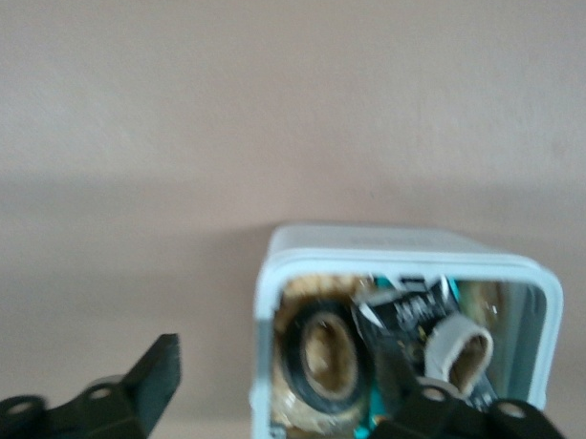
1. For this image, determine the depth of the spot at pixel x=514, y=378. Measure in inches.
About 7.7 inches
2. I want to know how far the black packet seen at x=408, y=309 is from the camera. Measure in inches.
About 7.0 inches
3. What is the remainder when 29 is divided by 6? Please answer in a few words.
The remainder is five.
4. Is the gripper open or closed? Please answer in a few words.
It is open.
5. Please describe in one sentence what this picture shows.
The picture shows a slightly blurred view of a pale container holding assorted items, including a black ring, a white roll and a dark packet, on a plain beige surface, with black gripper fingers at the lower edge.
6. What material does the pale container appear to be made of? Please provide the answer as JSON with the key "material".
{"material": "plastic"}
